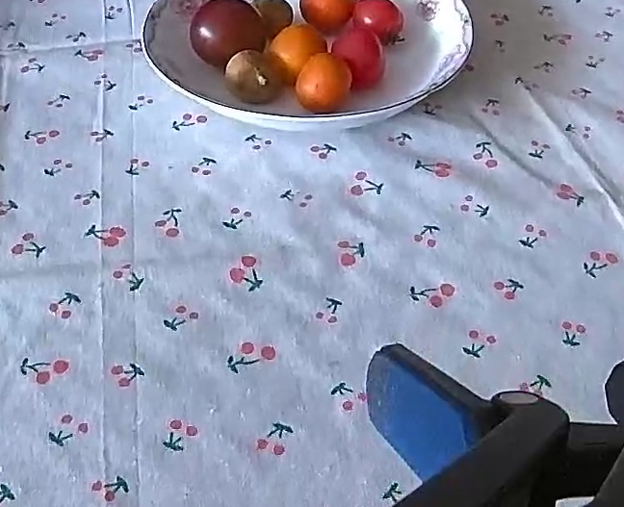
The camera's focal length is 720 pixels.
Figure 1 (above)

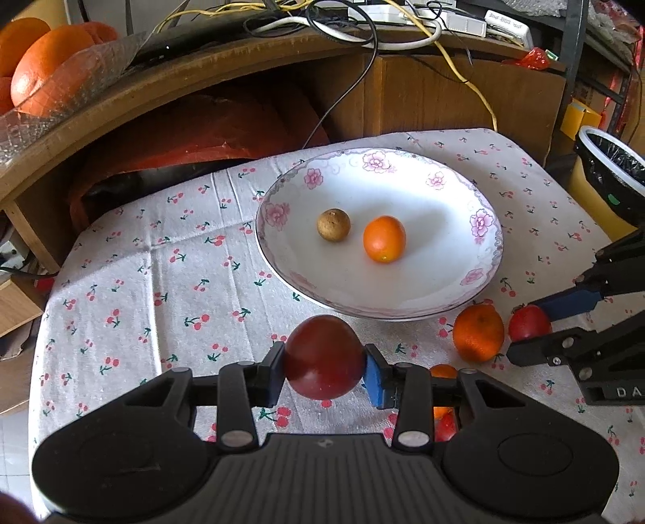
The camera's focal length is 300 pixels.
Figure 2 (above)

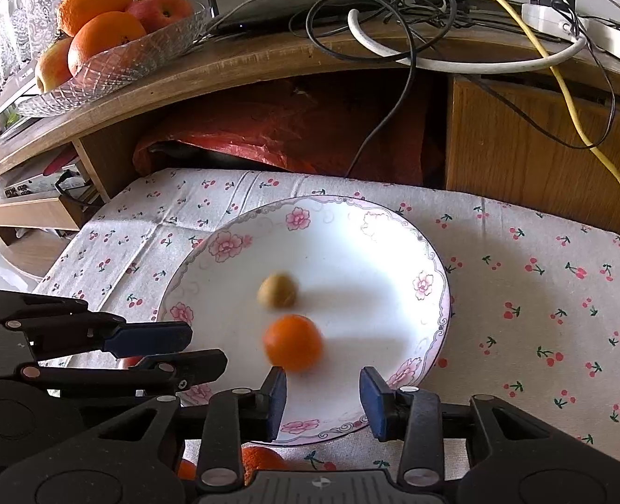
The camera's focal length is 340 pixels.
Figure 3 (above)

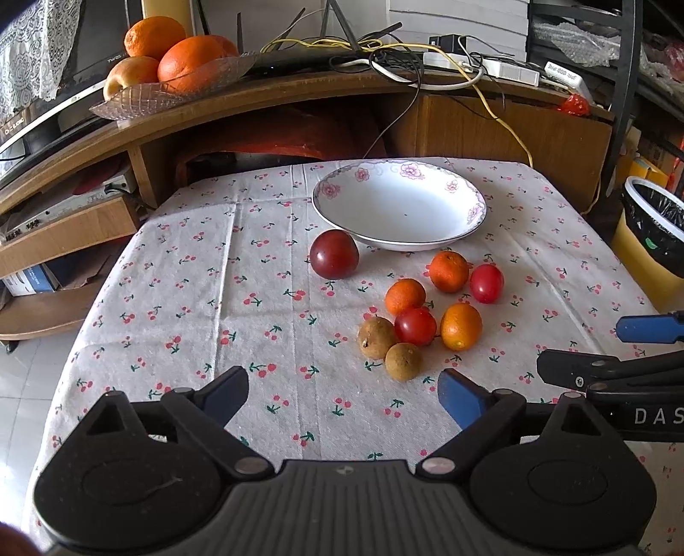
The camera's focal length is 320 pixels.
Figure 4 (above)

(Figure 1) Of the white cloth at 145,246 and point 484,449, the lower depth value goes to point 484,449.
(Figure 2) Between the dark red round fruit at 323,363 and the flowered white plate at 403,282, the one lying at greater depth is the flowered white plate.
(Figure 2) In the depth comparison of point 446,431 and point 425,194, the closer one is point 446,431.
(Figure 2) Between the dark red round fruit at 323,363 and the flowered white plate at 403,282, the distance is 0.099 m.
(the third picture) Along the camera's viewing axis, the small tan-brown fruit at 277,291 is 0.227 m out.
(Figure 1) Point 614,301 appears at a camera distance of 0.290 m.
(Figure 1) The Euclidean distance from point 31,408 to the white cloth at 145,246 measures 0.092 m.
